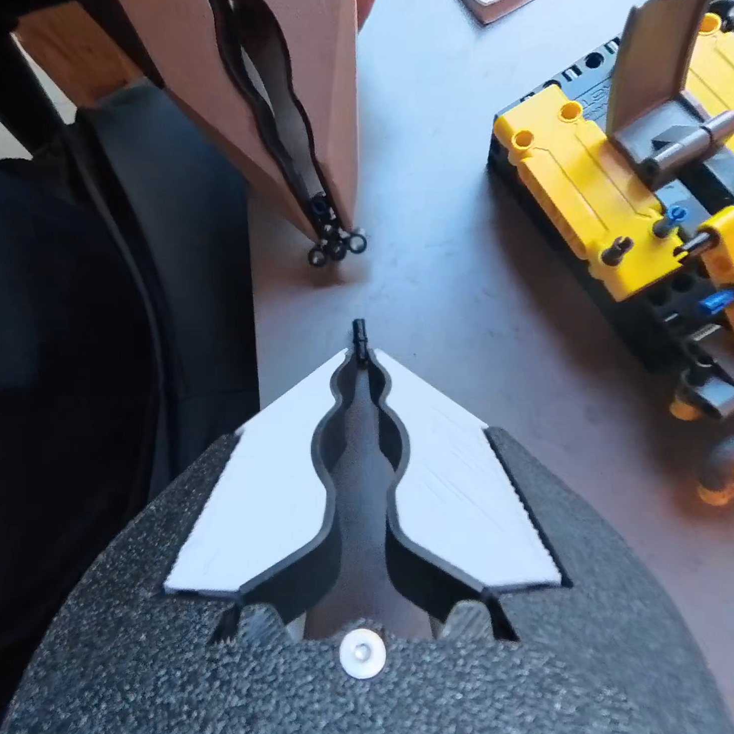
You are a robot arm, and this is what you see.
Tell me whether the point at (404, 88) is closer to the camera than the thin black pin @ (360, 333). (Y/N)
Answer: N.
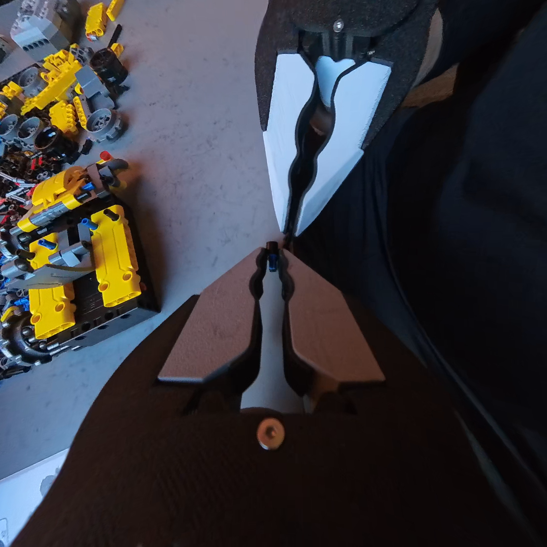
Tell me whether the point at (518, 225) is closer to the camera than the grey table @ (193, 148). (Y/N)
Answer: Y.
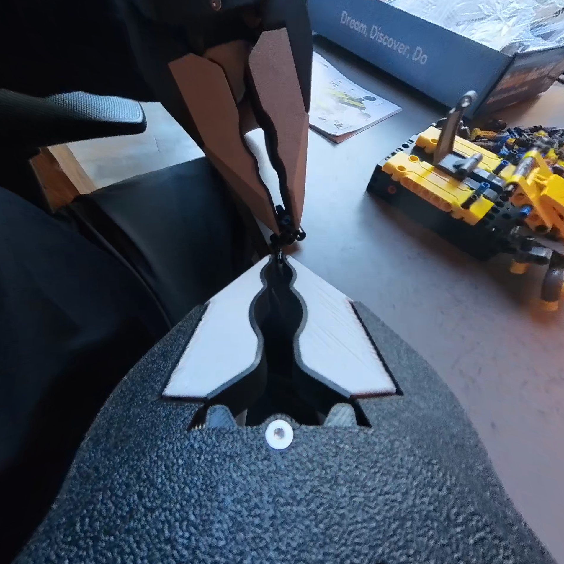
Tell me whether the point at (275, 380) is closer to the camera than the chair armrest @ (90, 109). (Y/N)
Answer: Y.
